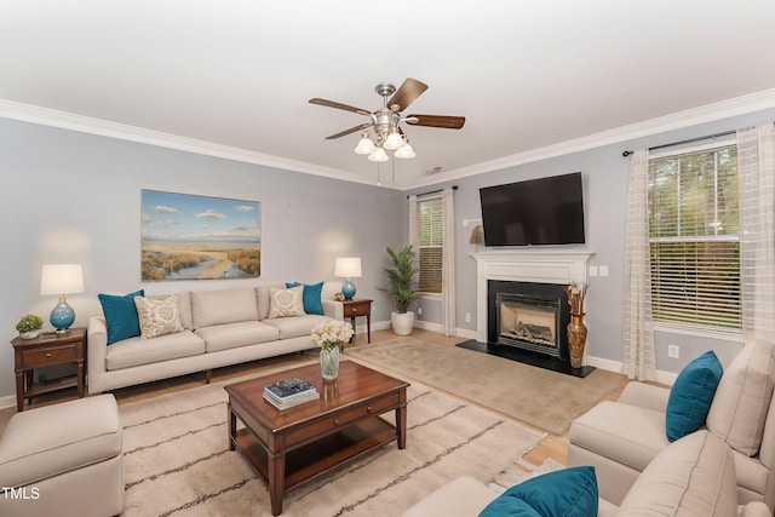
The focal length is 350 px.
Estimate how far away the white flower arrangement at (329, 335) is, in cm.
243.4
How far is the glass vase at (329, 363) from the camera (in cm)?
246.7
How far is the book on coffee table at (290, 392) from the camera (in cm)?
215.2
